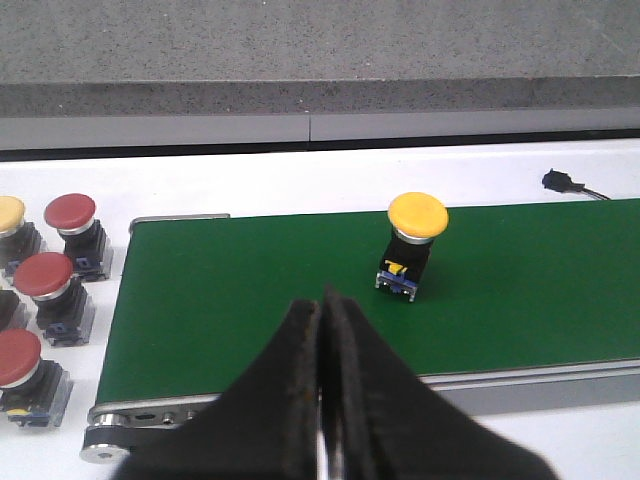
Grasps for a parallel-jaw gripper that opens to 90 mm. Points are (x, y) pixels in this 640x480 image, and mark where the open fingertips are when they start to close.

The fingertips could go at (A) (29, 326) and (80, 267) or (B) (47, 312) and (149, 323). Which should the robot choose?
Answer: A

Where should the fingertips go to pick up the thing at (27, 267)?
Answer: [[13, 317], [96, 275]]

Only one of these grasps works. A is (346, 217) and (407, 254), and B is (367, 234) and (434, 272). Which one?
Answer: B

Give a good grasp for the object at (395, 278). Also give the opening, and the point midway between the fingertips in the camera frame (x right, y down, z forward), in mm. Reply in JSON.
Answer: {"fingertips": [[367, 231], [454, 254]], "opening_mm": 61, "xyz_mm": [62, 16, 341]}

